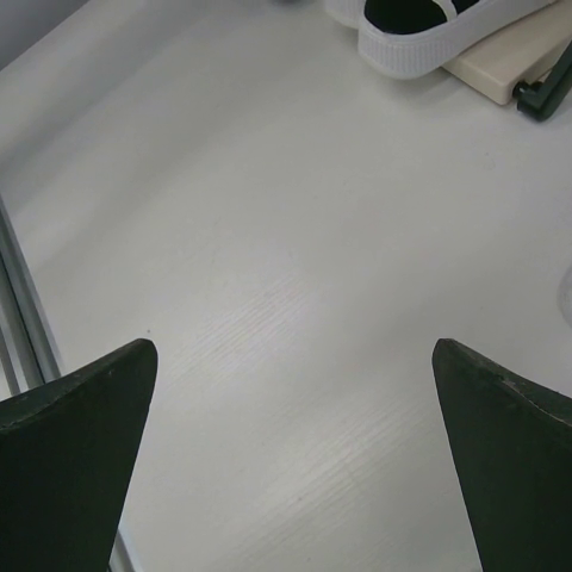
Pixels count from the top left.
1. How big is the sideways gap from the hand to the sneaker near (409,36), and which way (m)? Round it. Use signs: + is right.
+0.09
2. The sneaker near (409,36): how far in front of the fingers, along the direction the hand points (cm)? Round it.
30
